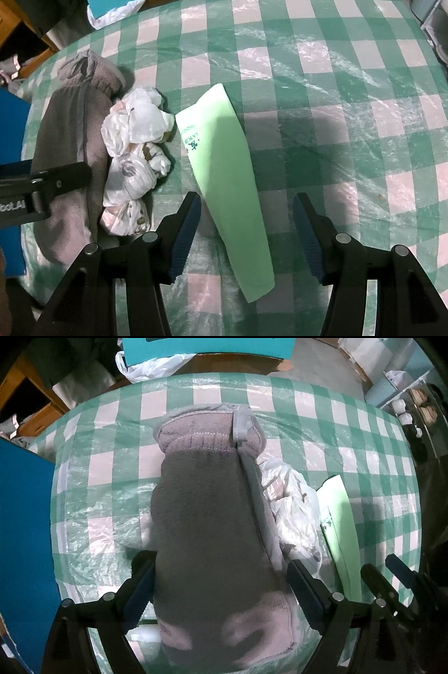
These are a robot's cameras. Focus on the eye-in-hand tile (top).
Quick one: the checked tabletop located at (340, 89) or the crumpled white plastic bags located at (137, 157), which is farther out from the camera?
checked tabletop
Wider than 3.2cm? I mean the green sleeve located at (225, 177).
Yes.
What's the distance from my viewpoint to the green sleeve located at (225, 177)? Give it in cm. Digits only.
16.5
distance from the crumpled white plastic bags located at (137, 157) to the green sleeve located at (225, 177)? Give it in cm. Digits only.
7.1
